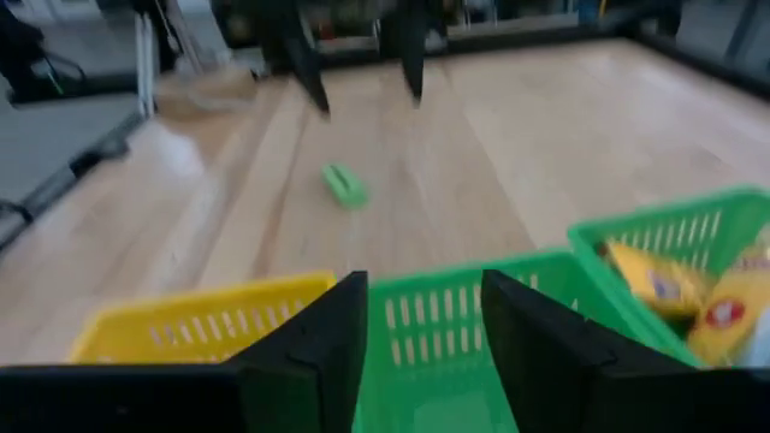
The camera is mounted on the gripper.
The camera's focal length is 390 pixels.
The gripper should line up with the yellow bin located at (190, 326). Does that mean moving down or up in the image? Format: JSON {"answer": "down"}
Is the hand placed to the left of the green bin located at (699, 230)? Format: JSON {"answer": true}
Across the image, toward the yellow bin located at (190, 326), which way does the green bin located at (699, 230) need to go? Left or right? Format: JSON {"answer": "left"}
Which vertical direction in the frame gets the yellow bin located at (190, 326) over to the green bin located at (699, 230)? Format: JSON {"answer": "up"}
